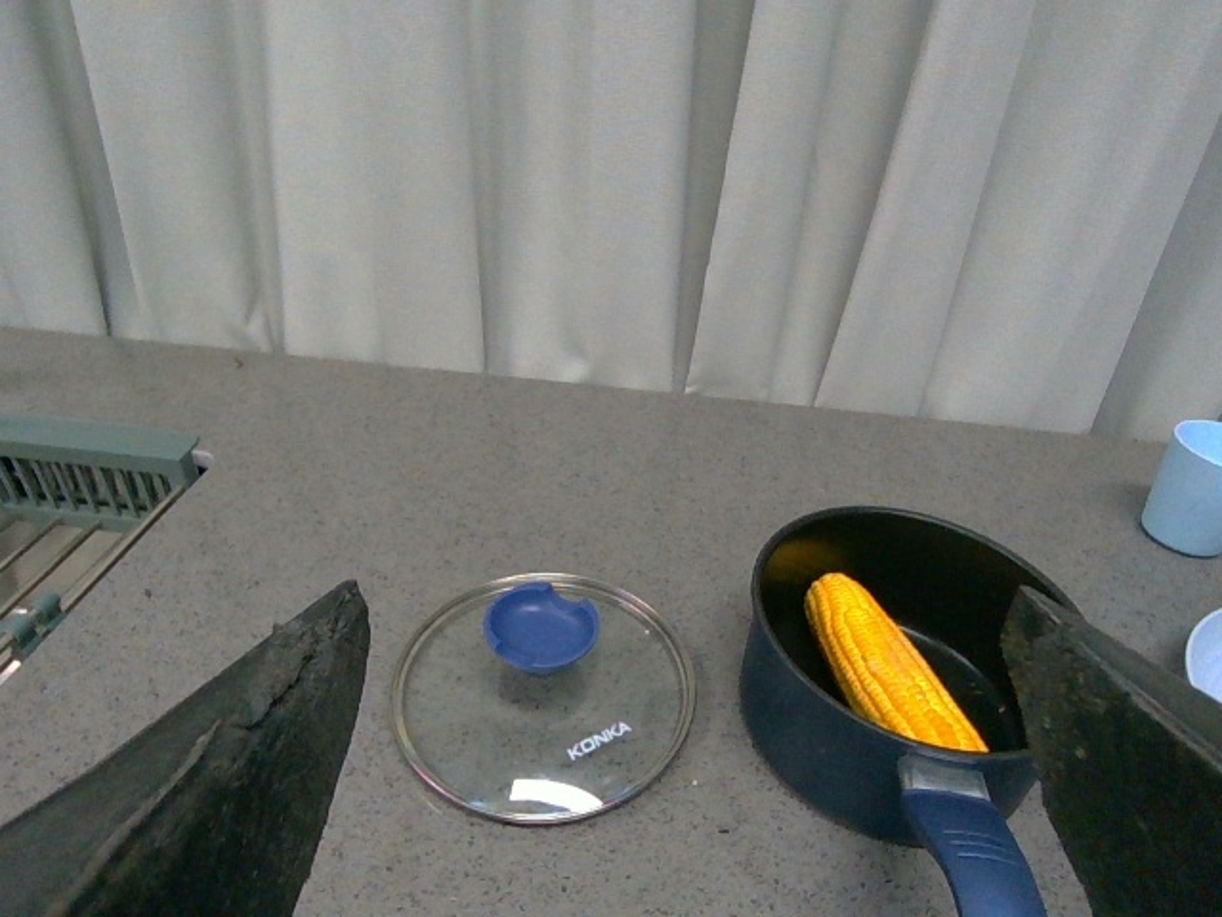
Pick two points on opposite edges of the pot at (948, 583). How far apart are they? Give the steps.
Physical size ≈ 17.7 cm
Edges: (888, 839), (918, 514)
Apparent size = √((918 − 888)² + (839 − 514)²) = 326 px
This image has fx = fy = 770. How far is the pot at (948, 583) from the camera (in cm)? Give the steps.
Distance from the camera = focal length × physical size ÷ apparent size = 770 × 17.7 ÷ 326 = 41.8 cm
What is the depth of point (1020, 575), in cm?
41.6
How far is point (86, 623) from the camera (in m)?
0.460
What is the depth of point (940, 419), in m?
0.738
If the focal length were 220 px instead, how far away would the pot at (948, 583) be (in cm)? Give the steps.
Distance from the camera = focal length × physical size ÷ apparent size = 220 × 17.7 ÷ 326 = 11.9 cm
